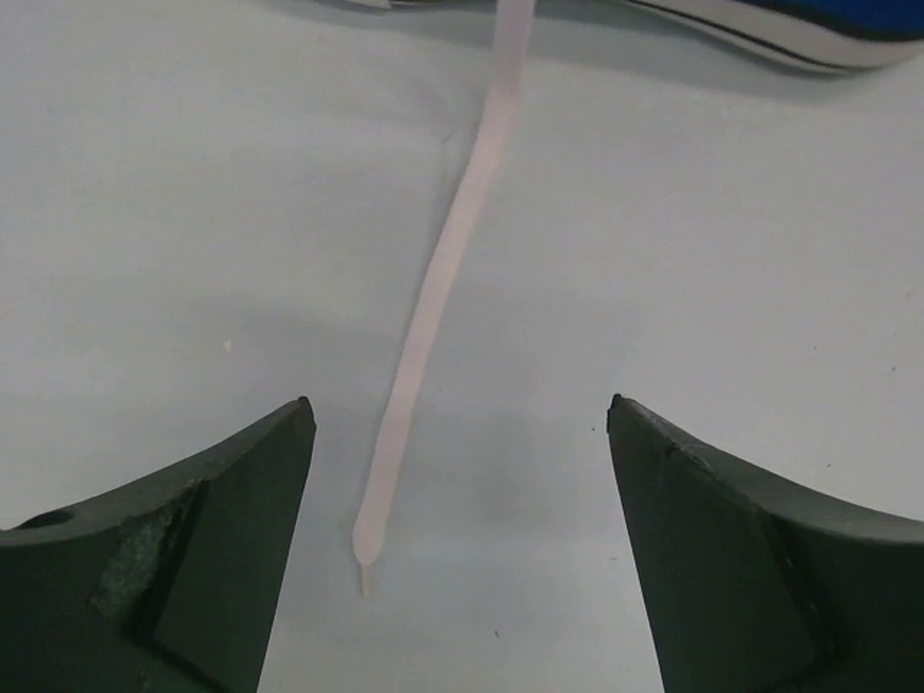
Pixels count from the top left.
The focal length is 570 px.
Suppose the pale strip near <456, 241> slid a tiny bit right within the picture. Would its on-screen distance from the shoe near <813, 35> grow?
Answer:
no
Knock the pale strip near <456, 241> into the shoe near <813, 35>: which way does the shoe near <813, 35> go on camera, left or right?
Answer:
right
